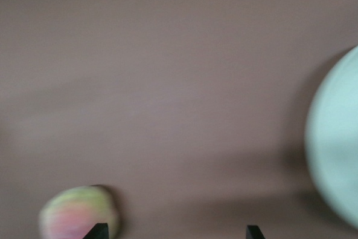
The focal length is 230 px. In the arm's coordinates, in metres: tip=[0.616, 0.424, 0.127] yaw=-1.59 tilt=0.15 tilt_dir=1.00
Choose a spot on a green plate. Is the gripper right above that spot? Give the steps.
Green plate: at (356, 137)
Spot straight below the gripper: (198, 188)
Offset right in the image ≈ 0.182 m
Offset up in the image ≈ 0.061 m
Image right, in the arm's axes = (cos(yaw), sin(yaw)) = (cos(-1.59), sin(-1.59)) = (-0.019, -1.000)
Image up, in the arm's axes = (-sin(yaw), cos(yaw)) = (1.000, -0.019)
Move = offset right × image right + offset up × image up = 0.182 × (-0.019, -1.000) + 0.061 × (1.000, -0.019) = (0.058, -0.183) m
Target = tip + move = (0.616, 0.424) + (0.058, -0.183) = (0.674, 0.241) m
Distance to move = √(0.058² + (-0.183)²) = 0.192 m
Lined up (within 0.02 m)? 0.192 ≥ 0.02, so no
